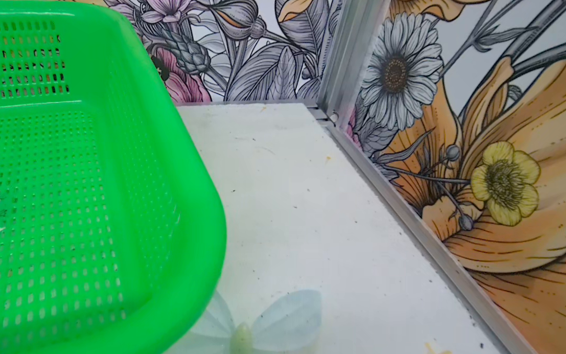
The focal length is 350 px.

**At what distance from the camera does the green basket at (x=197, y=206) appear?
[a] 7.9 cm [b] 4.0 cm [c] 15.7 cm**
c

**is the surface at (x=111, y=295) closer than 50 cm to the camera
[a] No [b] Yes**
b

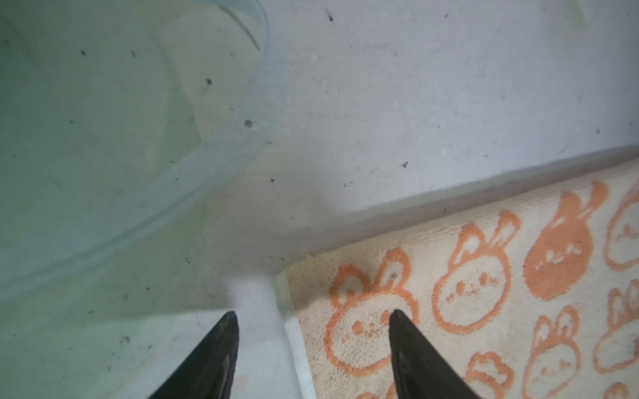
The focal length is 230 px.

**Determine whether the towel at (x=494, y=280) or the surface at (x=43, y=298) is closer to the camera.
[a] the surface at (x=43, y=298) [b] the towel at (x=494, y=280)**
a

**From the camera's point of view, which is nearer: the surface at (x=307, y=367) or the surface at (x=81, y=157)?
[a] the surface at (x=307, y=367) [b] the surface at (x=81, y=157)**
b

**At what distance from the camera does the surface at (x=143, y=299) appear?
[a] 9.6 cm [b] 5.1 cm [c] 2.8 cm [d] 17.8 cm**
a

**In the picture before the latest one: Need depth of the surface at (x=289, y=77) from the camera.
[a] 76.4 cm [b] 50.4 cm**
b

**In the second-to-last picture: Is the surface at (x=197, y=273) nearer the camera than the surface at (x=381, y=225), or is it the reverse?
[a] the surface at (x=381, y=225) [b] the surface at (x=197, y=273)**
b

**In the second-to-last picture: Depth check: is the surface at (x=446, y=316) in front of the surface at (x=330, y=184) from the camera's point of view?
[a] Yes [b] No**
a

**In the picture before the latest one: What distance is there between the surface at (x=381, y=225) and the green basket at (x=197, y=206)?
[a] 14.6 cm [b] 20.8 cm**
b

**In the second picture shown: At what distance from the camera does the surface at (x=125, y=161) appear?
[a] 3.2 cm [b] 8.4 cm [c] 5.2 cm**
b

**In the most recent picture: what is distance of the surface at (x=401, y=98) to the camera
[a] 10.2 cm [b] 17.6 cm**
a

